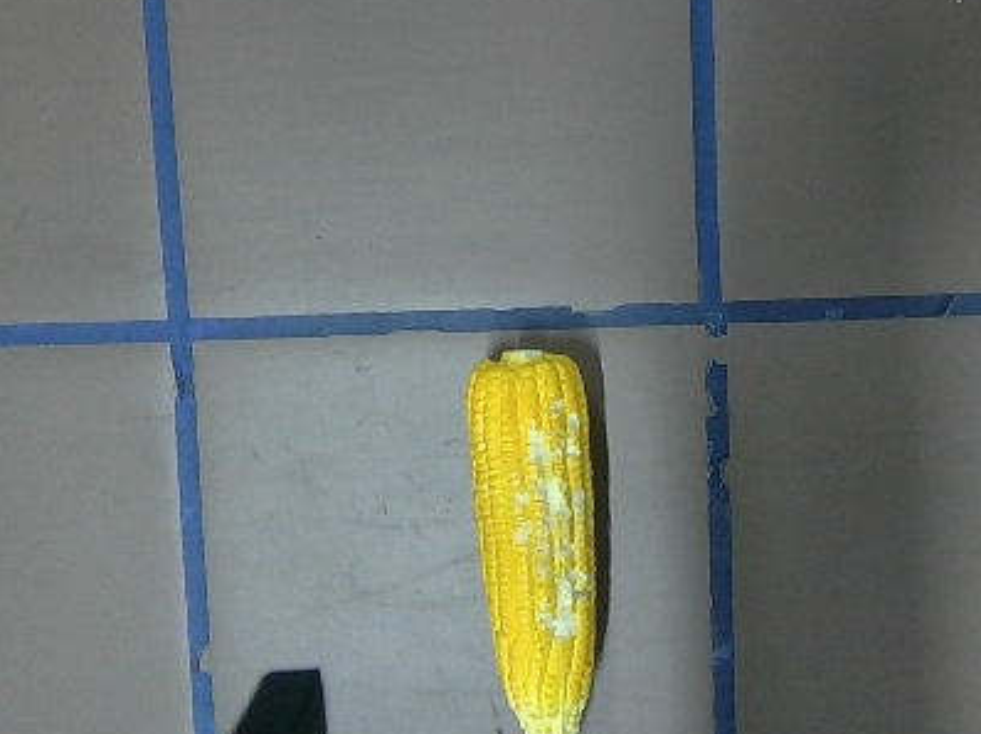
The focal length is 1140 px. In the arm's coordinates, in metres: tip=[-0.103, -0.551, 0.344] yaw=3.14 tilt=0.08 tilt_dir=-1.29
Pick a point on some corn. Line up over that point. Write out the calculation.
Corn: at (528, 415)
Going straight down, the gripper lands at: (628, 379)
Error right in the picture: about -0.042 m
Error up in the picture: about -0.009 m
Picture right, in the arm's axes = (cos(yaw), sin(yaw)) = (cos(3.14), sin(3.14)) = (-1.000, 0.002)
Picture up, in the arm's axes = (-sin(yaw), cos(yaw)) = (-0.002, -1.000)
Move = error right * picture right + error up * picture up = -0.042 * (-1.000, 0.002) + (-0.009) * (-0.002, -1.000) = (0.042, 0.009) m
Goal = tip + move = (-0.103, -0.551) + (0.042, 0.009) = (-0.061, -0.542) m
Distance to move = sqrt(0.042^2 + 0.009^2) = 0.043 m
Already lined up (within 0.02 m)? 0.043 >= 0.02, so no
